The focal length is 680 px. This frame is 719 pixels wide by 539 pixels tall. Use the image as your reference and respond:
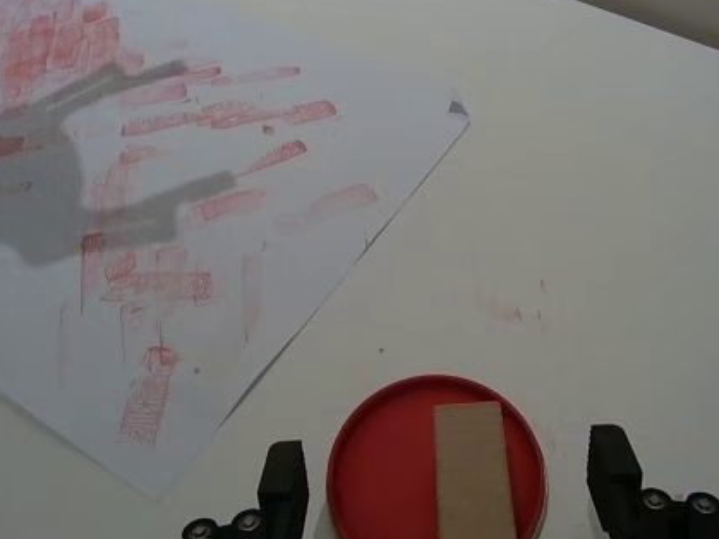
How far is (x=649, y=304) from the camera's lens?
0.241m

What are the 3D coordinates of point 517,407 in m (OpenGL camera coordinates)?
(0.053, -0.046, -0.221)

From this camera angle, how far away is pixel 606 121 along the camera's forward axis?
0.293 metres

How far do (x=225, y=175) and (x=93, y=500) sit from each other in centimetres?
13.8

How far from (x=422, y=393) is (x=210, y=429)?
0.071 m

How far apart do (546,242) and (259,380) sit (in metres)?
0.121

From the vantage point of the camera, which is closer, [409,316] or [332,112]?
[409,316]

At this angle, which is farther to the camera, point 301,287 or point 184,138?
point 184,138

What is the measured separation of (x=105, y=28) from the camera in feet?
1.204

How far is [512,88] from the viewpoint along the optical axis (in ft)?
1.023

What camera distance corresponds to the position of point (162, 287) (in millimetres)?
264

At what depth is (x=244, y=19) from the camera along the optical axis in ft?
1.184

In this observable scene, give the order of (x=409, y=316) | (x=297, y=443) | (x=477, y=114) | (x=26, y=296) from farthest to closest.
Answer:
(x=477, y=114) → (x=26, y=296) → (x=409, y=316) → (x=297, y=443)

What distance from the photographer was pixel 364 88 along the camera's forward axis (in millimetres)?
321

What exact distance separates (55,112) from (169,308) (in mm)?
134

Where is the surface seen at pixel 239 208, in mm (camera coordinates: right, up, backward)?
(-48, 25, -284)

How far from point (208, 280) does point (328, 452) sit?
0.278ft

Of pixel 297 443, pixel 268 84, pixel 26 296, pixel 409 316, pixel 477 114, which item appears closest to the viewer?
pixel 297 443

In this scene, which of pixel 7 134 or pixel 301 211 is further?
pixel 7 134

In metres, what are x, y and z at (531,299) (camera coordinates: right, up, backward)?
(0.065, -0.011, -0.249)

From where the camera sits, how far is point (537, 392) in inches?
8.84

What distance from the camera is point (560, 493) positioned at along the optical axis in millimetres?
203

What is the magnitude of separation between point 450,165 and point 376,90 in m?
0.060
